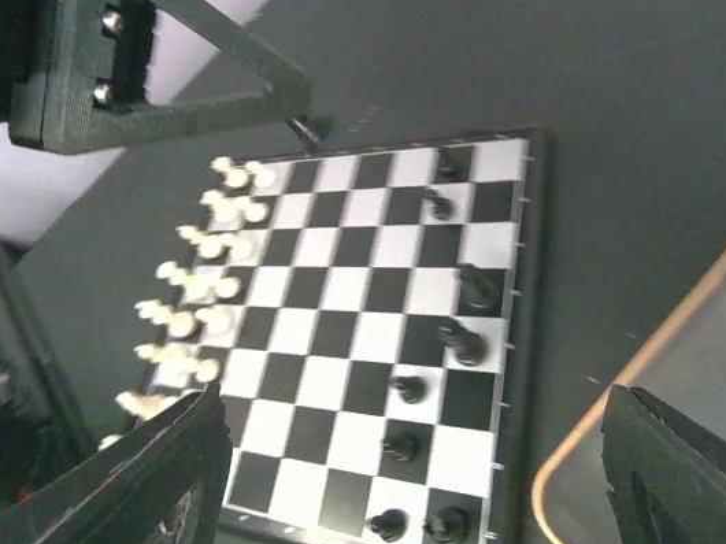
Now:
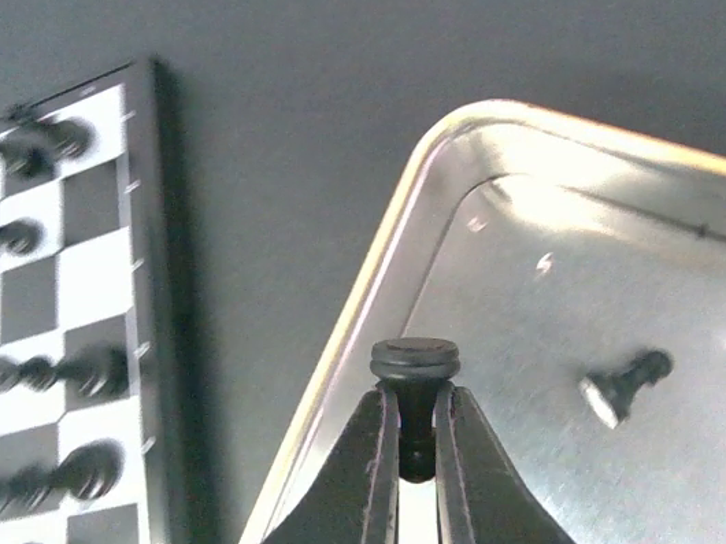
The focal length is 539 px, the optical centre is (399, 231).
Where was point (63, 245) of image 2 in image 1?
[468, 221]
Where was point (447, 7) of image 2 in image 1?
out of view
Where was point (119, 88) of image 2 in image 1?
[524, 141]
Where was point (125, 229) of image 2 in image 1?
[514, 223]
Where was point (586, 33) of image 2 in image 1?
out of view
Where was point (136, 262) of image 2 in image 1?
[521, 243]
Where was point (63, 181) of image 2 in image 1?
[475, 184]
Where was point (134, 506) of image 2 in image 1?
[492, 376]
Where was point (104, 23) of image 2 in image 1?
[507, 98]
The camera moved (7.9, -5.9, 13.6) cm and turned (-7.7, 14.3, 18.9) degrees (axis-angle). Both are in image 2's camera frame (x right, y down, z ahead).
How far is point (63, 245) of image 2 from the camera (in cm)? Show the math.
Match in image 1: (468, 221)
Lens distortion: small
Without the rotation = (468, 221) rotated by (7.7, -14.3, -18.9) degrees = (316, 149)
Parallax in x = 316 − 63 = 253 px
Pixels from centre = 316 − 399 = -83 px
Depth = (focal length × move right − pixels from centre × move ahead) ÷ parallax = (539 × 7.9 − (-83) × 13.6) ÷ 253 = (4258.1 − (-1128.8)) ÷ 253 = 5386.9 ÷ 253 = 21.3 cm
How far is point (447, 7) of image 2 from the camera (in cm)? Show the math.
Match in image 1: out of view, so can't triangulate
Estimated depth ≈ 20.4 cm
